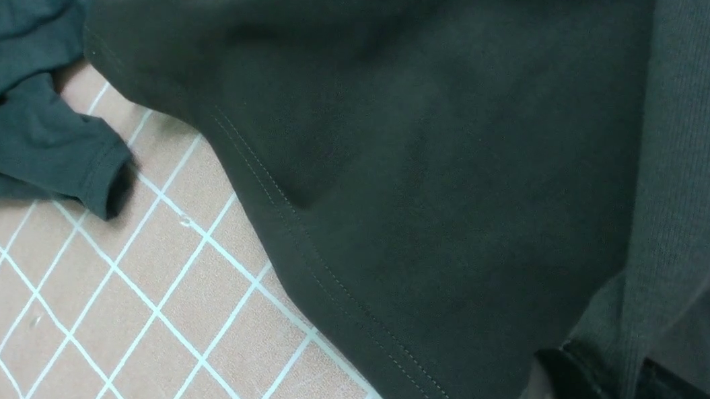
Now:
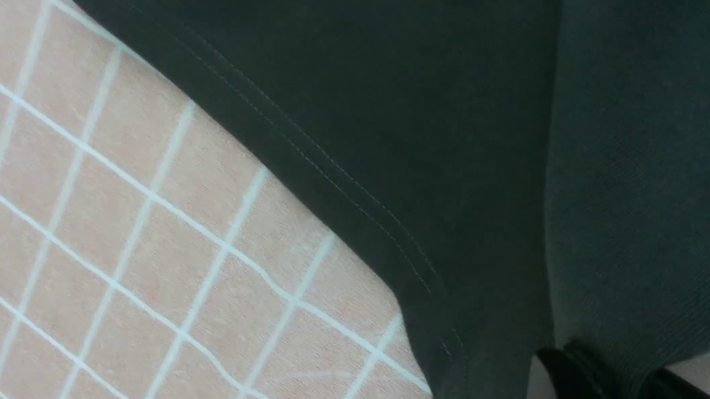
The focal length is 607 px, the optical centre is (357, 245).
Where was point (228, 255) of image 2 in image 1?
out of view
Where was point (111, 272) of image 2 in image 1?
out of view
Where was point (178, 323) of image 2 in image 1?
out of view
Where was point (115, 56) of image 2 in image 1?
[301, 340]
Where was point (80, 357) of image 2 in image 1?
out of view
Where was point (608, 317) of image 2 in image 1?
on the gripper
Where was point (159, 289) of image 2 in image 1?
out of view
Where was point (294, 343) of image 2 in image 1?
out of view
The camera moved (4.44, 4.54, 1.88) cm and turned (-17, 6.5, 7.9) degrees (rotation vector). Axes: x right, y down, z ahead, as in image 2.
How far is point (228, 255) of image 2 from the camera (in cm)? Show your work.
Same point in image 1: out of view, so can't triangulate
Depth ≈ 25.4 cm
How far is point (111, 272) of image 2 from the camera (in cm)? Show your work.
Same point in image 1: out of view, so can't triangulate
Depth ≈ 27.5 cm
